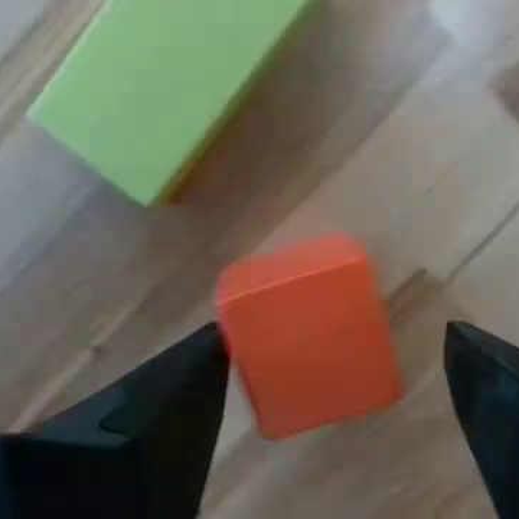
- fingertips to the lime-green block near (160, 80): 6.8 centimeters
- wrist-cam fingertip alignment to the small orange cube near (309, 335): 0.8 centimeters to the left; 1.4 centimeters up
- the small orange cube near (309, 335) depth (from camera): 8.5 centimeters
